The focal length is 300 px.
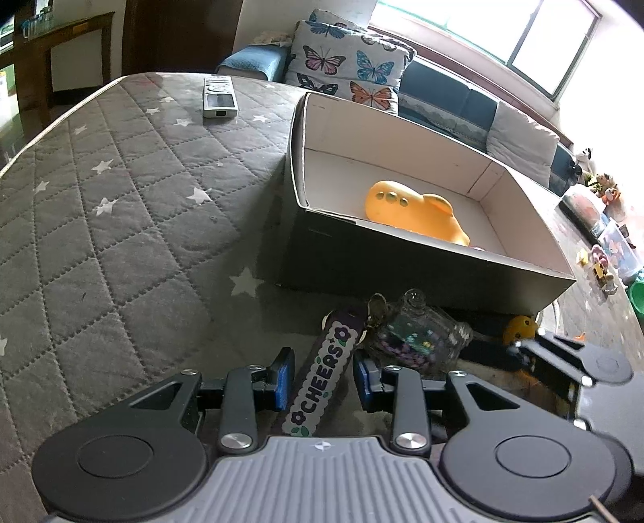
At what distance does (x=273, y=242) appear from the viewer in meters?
0.227

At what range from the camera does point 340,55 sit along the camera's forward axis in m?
1.193

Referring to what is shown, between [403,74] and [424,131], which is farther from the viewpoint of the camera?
[403,74]

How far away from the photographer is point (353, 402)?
170mm

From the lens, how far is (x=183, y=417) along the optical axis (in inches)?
2.67

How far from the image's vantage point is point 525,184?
0.542 metres

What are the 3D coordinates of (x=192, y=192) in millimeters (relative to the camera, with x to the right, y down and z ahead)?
(-115, -79, 235)

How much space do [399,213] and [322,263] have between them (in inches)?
3.39

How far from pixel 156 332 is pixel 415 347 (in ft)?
0.502

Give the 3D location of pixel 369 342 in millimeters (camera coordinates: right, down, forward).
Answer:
(26, 34, 171)

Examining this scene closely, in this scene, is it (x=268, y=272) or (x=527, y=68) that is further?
(x=527, y=68)

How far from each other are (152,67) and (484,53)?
266.3 cm

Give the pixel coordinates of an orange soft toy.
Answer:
(411, 208)

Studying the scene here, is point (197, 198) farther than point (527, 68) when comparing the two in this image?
No

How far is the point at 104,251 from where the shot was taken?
0.585 ft

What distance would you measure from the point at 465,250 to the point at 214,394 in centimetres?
16.2

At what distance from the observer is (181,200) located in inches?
8.94

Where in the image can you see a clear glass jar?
(418, 337)

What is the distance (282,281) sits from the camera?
0.197 m
